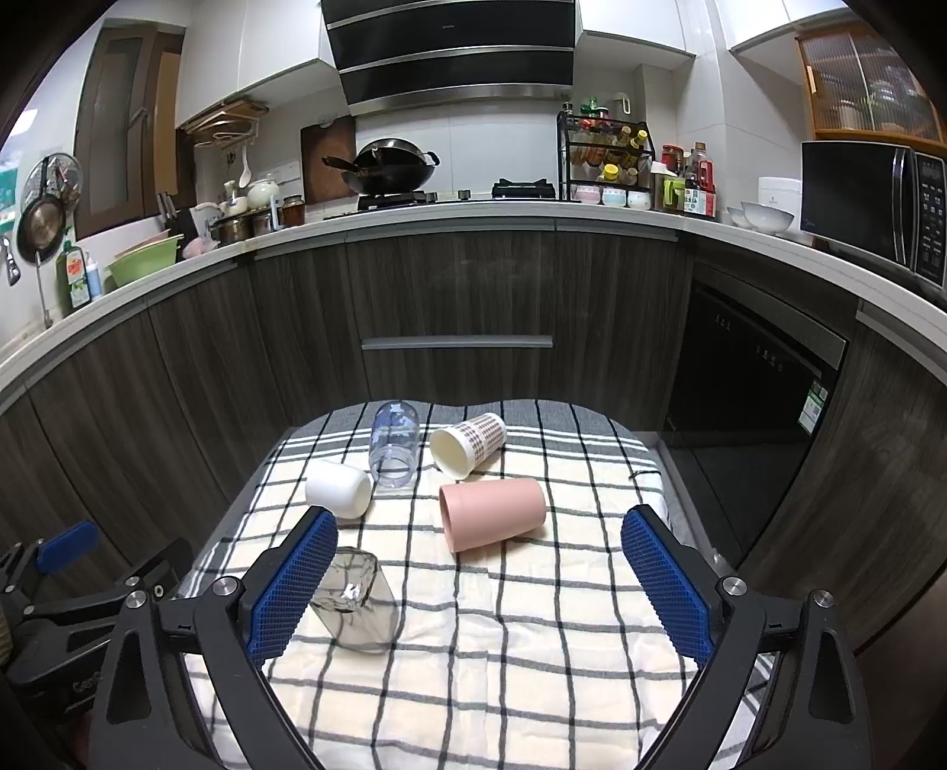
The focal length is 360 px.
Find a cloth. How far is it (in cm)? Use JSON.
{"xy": [531, 651], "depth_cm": 27.3}
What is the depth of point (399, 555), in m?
0.377
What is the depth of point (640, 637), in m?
0.268
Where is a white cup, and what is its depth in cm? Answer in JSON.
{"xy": [340, 487], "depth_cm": 39.1}
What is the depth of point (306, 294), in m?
1.021
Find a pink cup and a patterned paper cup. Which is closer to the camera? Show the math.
Pink cup: at (481, 512), depth ≈ 35.4 cm
Patterned paper cup: at (458, 448), depth ≈ 45.4 cm
Depths: 35.4 < 45.4
Closer: pink cup
